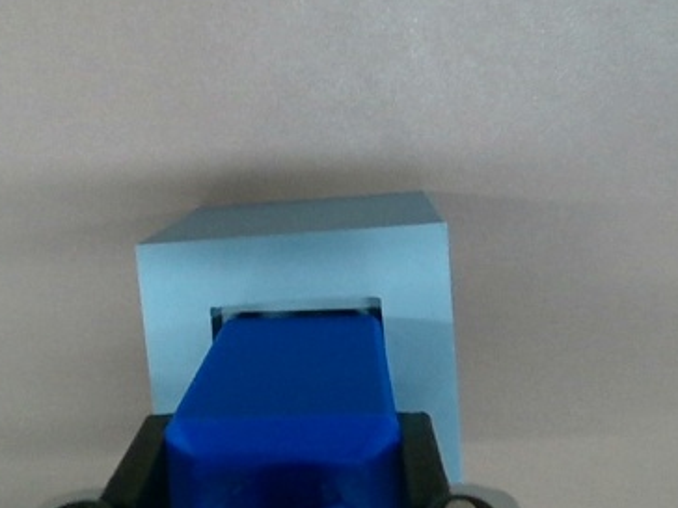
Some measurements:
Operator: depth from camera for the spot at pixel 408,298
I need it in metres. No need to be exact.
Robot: I'd estimate 0.21 m.
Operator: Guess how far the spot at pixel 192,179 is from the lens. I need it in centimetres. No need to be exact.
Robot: Approximately 28 cm.
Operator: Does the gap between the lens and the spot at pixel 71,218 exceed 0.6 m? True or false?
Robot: false
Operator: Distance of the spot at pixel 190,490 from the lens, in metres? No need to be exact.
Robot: 0.14 m or so.
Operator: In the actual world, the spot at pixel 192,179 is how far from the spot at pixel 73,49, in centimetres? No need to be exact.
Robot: Looks like 7 cm.
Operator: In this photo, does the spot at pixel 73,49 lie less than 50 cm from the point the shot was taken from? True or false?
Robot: true
